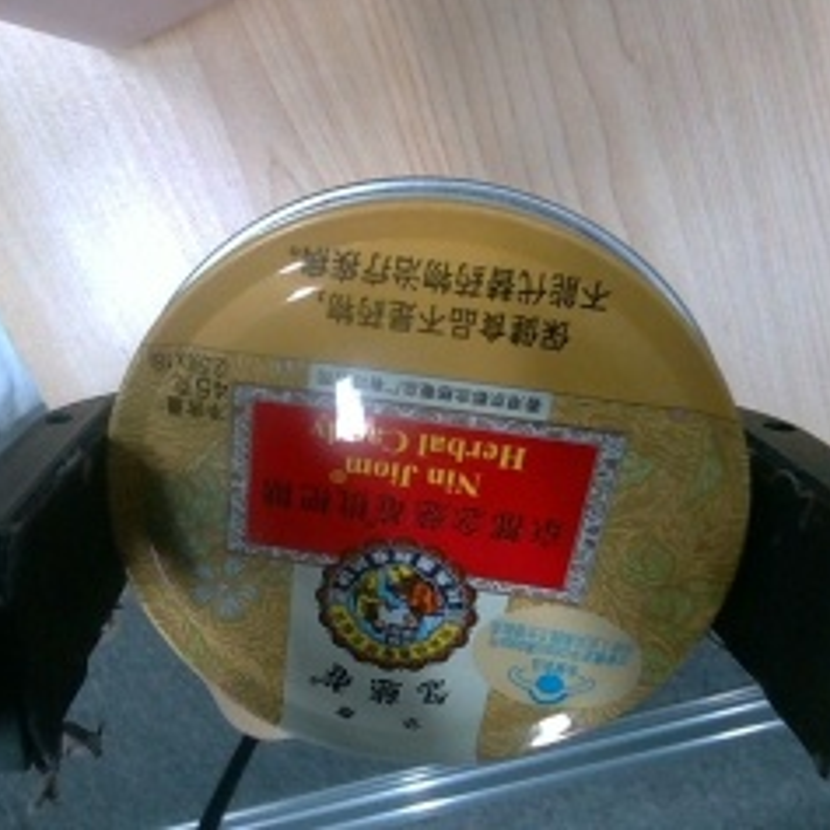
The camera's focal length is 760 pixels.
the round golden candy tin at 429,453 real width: 6.7 centimeters
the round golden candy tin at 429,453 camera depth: 7.9 centimeters
